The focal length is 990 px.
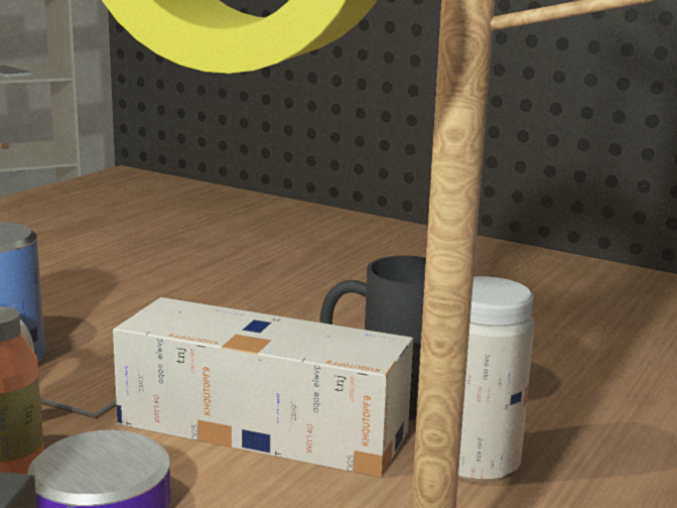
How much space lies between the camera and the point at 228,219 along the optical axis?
1.233 metres

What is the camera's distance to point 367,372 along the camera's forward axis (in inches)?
25.53

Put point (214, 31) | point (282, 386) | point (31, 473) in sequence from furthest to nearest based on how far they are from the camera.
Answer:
point (282, 386) → point (31, 473) → point (214, 31)

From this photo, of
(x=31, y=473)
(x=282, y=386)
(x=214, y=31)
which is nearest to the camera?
(x=214, y=31)

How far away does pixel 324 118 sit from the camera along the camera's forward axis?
4.169 feet

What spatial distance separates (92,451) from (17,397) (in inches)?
2.44

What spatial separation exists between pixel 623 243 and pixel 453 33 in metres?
0.751

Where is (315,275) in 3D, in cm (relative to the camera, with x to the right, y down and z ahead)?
(-2.4, 2.3, 104.6)

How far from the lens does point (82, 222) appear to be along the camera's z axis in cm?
120.3

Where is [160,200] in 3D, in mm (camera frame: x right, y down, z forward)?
(-234, -71, 1306)

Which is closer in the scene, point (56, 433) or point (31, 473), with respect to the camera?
point (31, 473)

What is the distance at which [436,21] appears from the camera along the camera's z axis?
1155 millimetres

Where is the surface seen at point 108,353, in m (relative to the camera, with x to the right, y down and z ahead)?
(-0.196, 0.085, 0.848)

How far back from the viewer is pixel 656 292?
102.5cm

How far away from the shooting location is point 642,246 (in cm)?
109.6

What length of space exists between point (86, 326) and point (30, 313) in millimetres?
105

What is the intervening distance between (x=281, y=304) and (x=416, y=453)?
495mm

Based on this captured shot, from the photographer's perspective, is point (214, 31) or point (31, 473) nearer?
point (214, 31)

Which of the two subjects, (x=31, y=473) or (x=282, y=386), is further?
(x=282, y=386)

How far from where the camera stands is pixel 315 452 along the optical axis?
680 mm

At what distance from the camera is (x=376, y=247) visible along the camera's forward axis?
1.143 metres

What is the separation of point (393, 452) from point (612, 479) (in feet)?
0.497

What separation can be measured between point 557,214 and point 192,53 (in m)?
0.851
